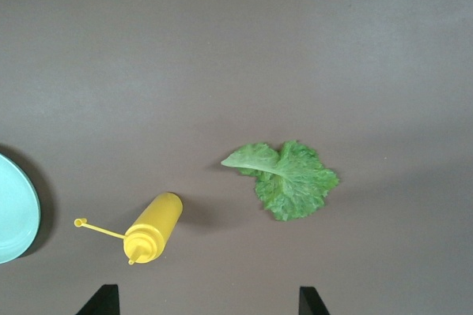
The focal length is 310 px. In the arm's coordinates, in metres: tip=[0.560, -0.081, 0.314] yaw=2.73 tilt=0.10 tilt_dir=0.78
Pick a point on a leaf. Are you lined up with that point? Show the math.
Leaf: at (294, 182)
Going straight down, the gripper lands at: (230, 178)
Error right in the image ≈ 0.095 m
Error up in the image ≈ -0.003 m
Image right, in the arm's axes = (cos(yaw), sin(yaw)) = (cos(2.73), sin(2.73)) = (-0.916, 0.400)
Image up, in the arm's axes = (-sin(yaw), cos(yaw)) = (-0.400, -0.916)
Move = error right × image right + error up × image up = 0.095 × (-0.916, 0.400) + (-0.003) × (-0.400, -0.916) = (-0.086, 0.041) m
Goal = tip + move = (0.560, -0.081) + (-0.086, 0.041) = (0.474, -0.040) m
Length of the move = √((-0.086)² + 0.041²) = 0.095 m
Lined up (within 0.02 m)? 0.095 ≥ 0.02, so no
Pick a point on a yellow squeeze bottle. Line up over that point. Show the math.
Yellow squeeze bottle: at (145, 240)
Going straight down, the gripper lands at: (230, 178)
Error right in the image ≈ -0.091 m
Error up in the image ≈ -0.042 m
Image right, in the arm's axes = (cos(yaw), sin(yaw)) = (cos(2.73), sin(2.73)) = (-0.916, 0.400)
Image up, in the arm's axes = (-sin(yaw), cos(yaw)) = (-0.400, -0.916)
Move = error right × image right + error up × image up = -0.091 × (-0.916, 0.400) + (-0.042) × (-0.400, -0.916) = (0.100, 0.002) m
Goal = tip + move = (0.560, -0.081) + (0.100, 0.002) = (0.660, -0.079) m
Length of the move = √(0.100² + 0.002²) = 0.100 m
Lined up before the move (within 0.02 m)? 0.100 ≥ 0.02, so no
